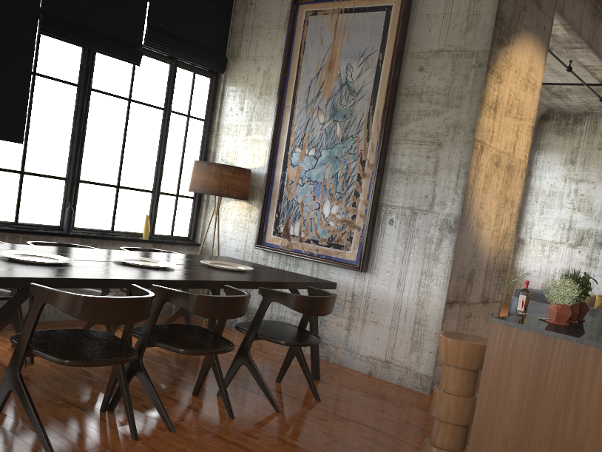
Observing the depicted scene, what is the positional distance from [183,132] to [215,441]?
500 centimetres

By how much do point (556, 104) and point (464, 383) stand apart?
45.4 ft

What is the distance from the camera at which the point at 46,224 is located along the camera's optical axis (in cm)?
731

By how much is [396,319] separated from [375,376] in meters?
0.68

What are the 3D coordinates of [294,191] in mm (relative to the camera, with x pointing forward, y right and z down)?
(7903, -74, -405)

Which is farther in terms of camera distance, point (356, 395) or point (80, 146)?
point (80, 146)

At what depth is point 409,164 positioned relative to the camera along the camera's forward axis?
276 inches

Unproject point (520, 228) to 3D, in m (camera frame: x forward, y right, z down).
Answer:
(17.52, 5.90, 0.06)

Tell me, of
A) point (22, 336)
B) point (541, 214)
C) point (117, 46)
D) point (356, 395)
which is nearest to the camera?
point (22, 336)

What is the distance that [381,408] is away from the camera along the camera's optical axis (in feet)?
19.3

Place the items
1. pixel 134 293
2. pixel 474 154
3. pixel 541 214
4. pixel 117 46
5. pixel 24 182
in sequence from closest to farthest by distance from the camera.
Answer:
pixel 134 293 → pixel 474 154 → pixel 24 182 → pixel 117 46 → pixel 541 214

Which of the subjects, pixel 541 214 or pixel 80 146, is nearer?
pixel 80 146

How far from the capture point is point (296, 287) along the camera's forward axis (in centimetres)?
613

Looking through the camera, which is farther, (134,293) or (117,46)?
(117,46)

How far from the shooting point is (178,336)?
4.92m

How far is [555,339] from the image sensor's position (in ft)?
11.0

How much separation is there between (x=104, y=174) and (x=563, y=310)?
567 cm

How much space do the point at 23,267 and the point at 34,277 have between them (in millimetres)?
398

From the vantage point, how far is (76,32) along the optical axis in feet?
23.5

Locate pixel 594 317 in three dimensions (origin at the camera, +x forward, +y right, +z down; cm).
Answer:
(447, 204, 64)

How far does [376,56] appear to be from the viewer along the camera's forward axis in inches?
288

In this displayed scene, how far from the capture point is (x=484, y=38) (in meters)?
6.59

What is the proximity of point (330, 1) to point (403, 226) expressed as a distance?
2.82 m
